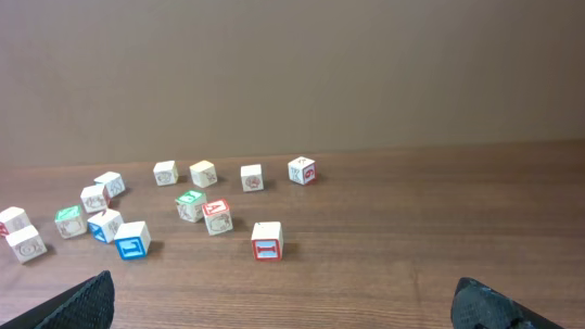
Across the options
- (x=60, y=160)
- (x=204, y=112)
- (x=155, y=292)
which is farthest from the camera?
(x=60, y=160)

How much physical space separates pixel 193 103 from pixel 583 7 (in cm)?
60.1

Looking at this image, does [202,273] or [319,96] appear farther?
[319,96]

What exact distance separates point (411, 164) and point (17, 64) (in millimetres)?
700

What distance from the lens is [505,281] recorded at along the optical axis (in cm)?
32.8

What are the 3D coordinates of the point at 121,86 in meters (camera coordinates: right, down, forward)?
(-0.302, -0.138, 0.609)

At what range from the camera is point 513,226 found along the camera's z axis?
1.306 feet

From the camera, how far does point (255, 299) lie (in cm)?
33.5

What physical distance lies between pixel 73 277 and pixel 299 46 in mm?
438

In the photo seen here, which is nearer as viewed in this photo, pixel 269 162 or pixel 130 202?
pixel 130 202

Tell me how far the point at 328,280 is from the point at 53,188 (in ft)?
1.73

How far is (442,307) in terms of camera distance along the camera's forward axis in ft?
1.01

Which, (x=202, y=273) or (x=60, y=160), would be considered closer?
(x=202, y=273)

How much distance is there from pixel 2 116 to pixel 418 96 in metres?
0.77

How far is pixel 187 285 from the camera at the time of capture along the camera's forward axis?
36.0 centimetres

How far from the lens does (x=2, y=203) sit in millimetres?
569

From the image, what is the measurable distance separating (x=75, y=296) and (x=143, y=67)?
58.6 cm

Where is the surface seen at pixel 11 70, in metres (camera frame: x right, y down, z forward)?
(-0.504, -0.170, 0.612)

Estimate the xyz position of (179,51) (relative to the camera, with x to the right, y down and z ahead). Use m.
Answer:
(-0.186, -0.186, 0.573)

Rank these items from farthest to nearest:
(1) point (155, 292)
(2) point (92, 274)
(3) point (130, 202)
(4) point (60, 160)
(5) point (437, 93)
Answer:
(4) point (60, 160), (5) point (437, 93), (3) point (130, 202), (2) point (92, 274), (1) point (155, 292)

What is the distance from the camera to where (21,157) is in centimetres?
69.7

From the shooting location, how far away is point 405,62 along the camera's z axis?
1.815ft

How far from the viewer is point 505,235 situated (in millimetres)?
386
